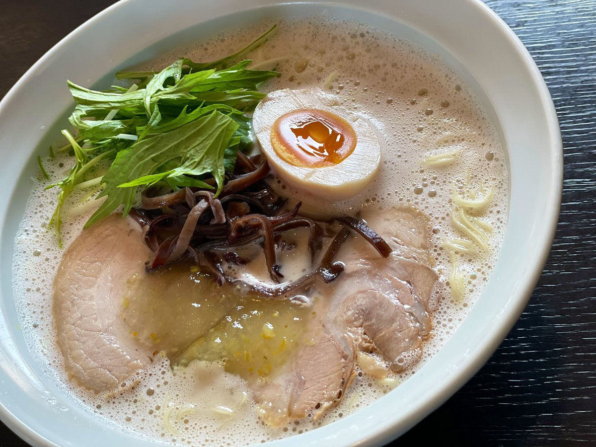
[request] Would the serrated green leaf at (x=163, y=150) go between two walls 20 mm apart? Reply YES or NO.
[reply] NO
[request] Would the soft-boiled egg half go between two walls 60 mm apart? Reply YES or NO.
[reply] YES
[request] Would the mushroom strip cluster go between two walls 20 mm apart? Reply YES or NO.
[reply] NO
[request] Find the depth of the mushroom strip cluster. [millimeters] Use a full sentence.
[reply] The mushroom strip cluster lies at roughly 259 mm from the camera.
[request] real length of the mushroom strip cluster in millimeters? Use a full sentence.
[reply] Taking its longest dimension, the mushroom strip cluster measures about 101 mm.
